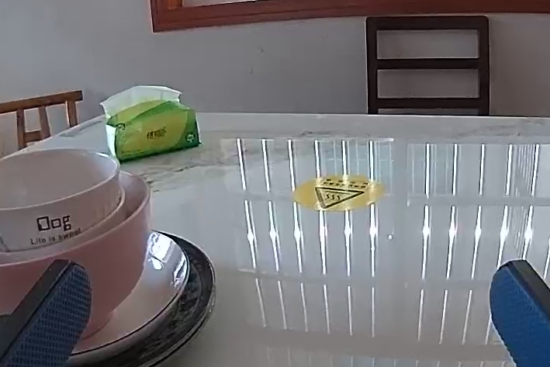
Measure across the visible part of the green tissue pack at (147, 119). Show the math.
True size ~ 13.6 cm
Edges: (106, 128), (193, 110)
Size in pixels = sqrt((193 - 106)**2 + (128 - 110)**2) = 89 px
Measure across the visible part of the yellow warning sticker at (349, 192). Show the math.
True size ~ 9.9 cm
Edges: (293, 192), (383, 192)
Size in pixels = 383 - 293 = 90 px
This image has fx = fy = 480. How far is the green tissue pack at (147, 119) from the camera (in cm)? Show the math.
Distance from the camera = focal length * true size / size in pixels = 480 * 13.6 / 89 = 73.3 cm
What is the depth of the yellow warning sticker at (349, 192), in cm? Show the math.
Distance from the camera = focal length * true size / size in pixels = 480 * 9.9 / 90 = 52.8 cm
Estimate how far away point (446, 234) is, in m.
0.41
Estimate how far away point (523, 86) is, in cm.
123.8
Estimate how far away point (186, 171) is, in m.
0.62
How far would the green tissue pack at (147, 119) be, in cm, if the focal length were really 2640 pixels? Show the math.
Distance from the camera = focal length * true size / size in pixels = 2640 * 13.6 / 89 = 403.4 cm
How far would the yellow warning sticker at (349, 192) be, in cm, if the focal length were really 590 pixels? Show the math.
Distance from the camera = focal length * true size / size in pixels = 590 * 9.9 / 90 = 64.9 cm
